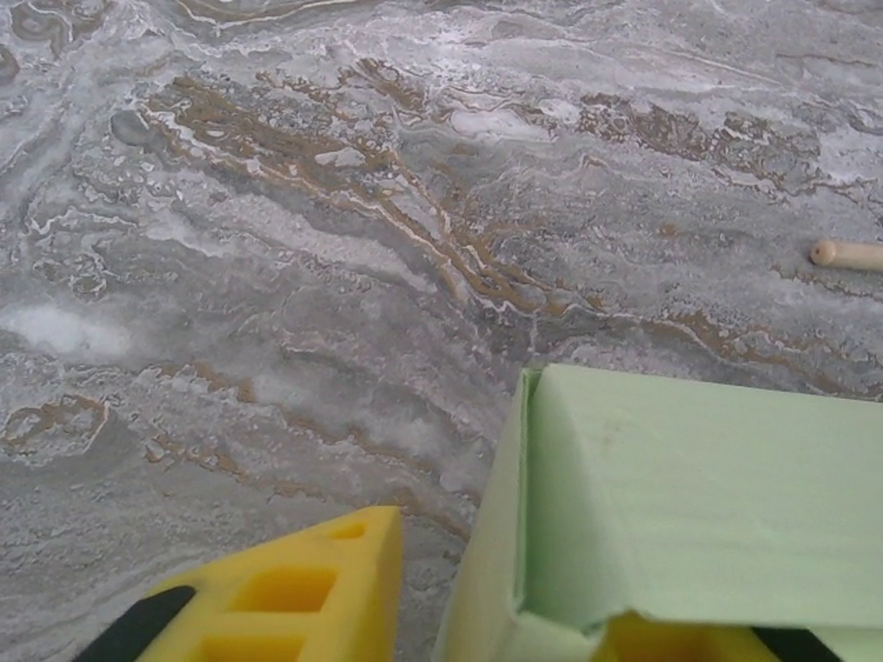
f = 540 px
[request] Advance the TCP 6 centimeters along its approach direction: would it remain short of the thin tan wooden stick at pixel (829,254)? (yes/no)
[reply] Yes.
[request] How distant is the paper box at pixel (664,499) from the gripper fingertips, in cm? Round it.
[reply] Something like 4 centimeters.
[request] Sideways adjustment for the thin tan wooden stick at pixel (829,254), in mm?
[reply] From here, 146 millimeters right.
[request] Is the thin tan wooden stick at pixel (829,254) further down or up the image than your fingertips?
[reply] In the image, the thin tan wooden stick at pixel (829,254) appears further up.
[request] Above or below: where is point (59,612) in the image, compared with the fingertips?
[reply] In the image, point (59,612) is below the fingertips.
